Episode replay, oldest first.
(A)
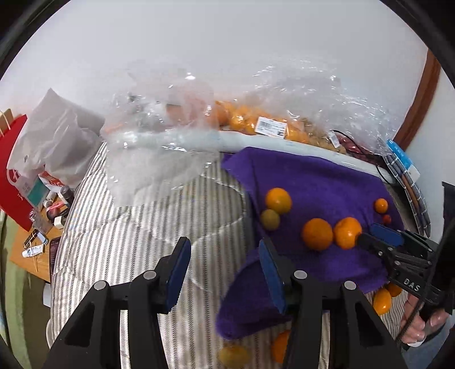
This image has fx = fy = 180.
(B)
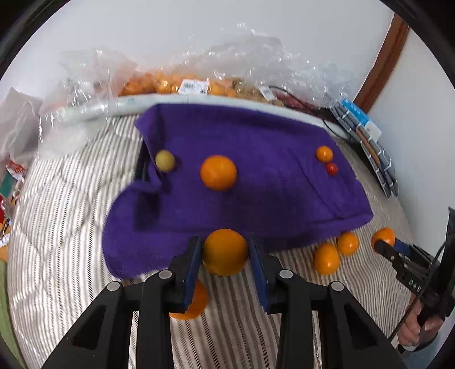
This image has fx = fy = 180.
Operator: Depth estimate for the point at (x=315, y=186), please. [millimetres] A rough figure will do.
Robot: 241 mm
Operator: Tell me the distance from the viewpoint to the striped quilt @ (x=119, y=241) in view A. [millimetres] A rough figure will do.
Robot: 170 mm
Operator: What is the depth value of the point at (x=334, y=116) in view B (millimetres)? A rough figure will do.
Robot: 357 mm
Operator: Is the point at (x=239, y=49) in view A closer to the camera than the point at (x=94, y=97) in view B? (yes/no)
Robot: no
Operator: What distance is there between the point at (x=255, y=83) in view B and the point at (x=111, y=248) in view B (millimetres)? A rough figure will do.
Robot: 384 mm
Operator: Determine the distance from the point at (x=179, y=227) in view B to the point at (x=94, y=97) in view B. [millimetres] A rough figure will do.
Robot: 235 mm
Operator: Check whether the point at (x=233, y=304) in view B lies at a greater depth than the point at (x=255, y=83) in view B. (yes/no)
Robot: no
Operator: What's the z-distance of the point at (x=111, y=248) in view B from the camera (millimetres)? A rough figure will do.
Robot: 123 mm
